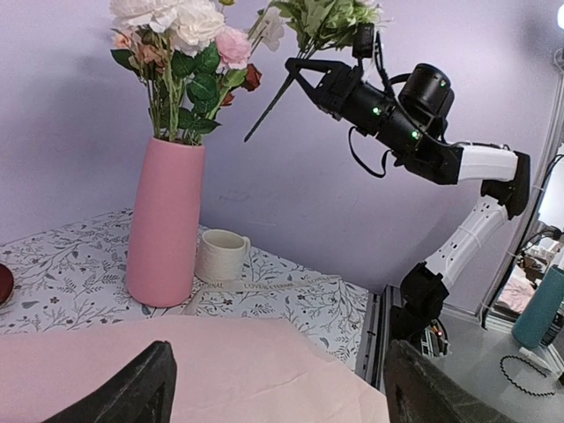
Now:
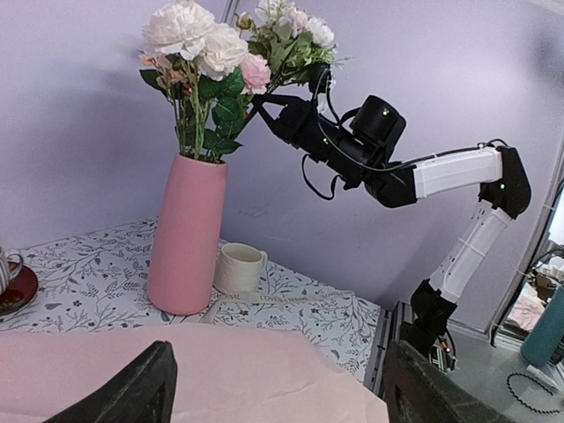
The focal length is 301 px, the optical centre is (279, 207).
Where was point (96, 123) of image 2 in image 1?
[69, 110]
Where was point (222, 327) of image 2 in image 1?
[205, 318]
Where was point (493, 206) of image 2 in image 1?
moved
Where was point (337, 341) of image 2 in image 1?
[326, 328]
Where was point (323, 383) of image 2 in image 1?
[314, 374]
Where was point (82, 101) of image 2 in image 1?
[54, 88]
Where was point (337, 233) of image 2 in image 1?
[322, 216]
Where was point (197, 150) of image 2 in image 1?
[172, 131]
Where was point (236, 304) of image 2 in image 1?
[219, 293]
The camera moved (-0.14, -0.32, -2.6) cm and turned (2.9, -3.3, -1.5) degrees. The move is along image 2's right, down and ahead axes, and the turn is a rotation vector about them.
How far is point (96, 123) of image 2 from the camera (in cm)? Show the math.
Match in image 1: (69, 110)
Lens distortion: too large to triangulate
Estimated depth ≈ 58.4 cm
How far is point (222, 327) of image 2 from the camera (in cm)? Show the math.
Match in image 1: (205, 318)
Lens distortion: too large to triangulate
Estimated depth ≈ 49.0 cm
